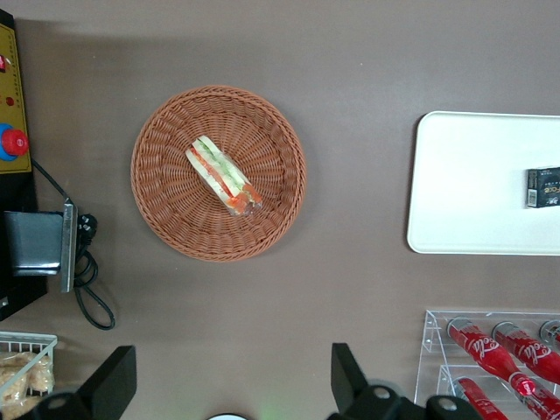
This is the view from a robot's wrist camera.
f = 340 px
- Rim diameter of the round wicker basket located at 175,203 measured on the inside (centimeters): 27
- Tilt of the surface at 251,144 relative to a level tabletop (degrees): 1
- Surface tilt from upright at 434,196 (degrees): 89
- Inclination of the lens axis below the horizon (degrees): 80
